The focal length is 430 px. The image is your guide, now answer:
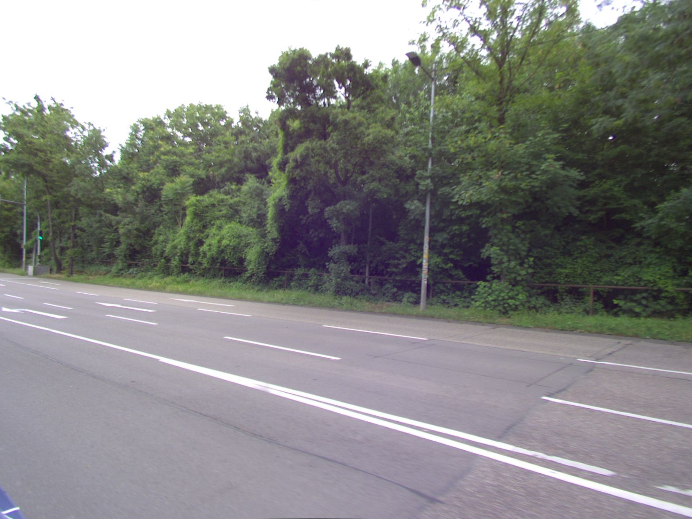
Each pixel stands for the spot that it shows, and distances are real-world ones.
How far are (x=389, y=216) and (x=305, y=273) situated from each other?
4.51m

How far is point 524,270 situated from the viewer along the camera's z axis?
1262cm

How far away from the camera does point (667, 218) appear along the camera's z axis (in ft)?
37.1

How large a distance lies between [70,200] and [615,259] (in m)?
42.4

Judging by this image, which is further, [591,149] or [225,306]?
[225,306]

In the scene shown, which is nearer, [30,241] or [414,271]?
[414,271]

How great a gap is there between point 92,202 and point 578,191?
37.7 m

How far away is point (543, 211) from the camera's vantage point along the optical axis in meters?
13.7

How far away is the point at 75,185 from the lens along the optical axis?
32.2 m

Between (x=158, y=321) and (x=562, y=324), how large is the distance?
991cm

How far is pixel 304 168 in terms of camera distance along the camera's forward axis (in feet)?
50.9

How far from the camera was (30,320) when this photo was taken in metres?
9.90

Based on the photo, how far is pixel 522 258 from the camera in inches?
507

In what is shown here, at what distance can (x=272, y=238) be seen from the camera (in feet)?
64.5

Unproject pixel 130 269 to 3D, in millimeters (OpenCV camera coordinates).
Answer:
(-15285, 670, 29687)

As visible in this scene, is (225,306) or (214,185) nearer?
(225,306)

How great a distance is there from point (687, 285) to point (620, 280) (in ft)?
4.39

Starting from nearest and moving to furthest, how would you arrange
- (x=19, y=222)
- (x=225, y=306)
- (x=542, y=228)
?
1. (x=542, y=228)
2. (x=225, y=306)
3. (x=19, y=222)

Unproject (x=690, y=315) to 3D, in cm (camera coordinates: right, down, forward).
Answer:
(879, 138, 1166)

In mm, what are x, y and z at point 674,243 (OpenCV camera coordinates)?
(8266, -386, 11474)

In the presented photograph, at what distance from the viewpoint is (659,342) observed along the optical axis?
9344 millimetres

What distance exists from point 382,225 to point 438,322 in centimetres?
708

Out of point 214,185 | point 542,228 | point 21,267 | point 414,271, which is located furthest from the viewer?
point 21,267
